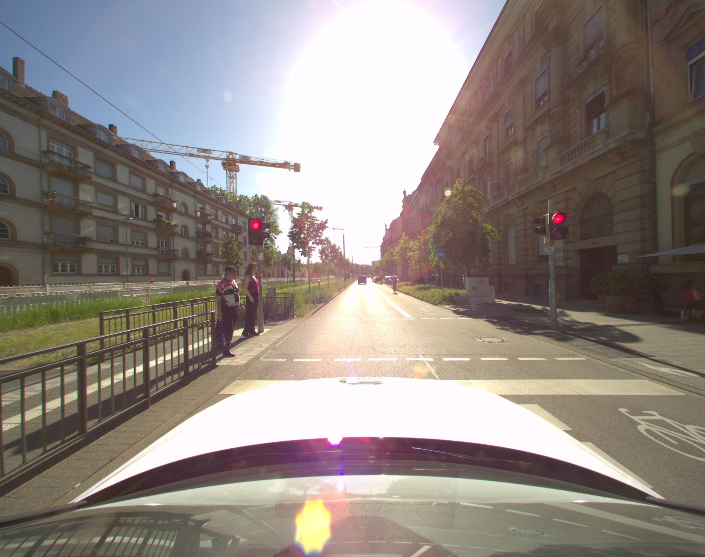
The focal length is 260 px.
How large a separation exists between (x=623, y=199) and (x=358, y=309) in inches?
458

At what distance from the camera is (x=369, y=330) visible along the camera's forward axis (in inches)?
291

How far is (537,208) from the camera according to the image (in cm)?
1525

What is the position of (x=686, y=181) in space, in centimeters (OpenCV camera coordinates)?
(1076, -309, 862)

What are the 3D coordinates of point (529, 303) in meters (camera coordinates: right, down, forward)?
(8.41, 1.27, 12.92)

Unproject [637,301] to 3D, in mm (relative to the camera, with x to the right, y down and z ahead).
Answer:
(9633, 820, 9071)

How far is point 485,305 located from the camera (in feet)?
43.0

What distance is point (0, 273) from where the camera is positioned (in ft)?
60.6

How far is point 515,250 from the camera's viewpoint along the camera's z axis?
18718 millimetres

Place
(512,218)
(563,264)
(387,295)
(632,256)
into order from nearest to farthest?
(632,256), (563,264), (512,218), (387,295)

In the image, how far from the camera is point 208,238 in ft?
141

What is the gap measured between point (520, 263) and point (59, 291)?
26.8 meters

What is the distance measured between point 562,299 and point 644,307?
14.8 ft

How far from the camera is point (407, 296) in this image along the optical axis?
2122 cm

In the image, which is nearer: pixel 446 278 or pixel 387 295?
pixel 387 295

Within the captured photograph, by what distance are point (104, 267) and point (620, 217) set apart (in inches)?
1534

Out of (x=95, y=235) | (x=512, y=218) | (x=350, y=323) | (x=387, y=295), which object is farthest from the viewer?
(x=95, y=235)

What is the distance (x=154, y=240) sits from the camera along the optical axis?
105 feet

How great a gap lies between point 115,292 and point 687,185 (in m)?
25.5

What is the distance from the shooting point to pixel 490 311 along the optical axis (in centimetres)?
1100

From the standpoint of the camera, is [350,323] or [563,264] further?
[563,264]

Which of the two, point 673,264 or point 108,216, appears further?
point 108,216

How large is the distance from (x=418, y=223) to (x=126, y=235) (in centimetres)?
4231
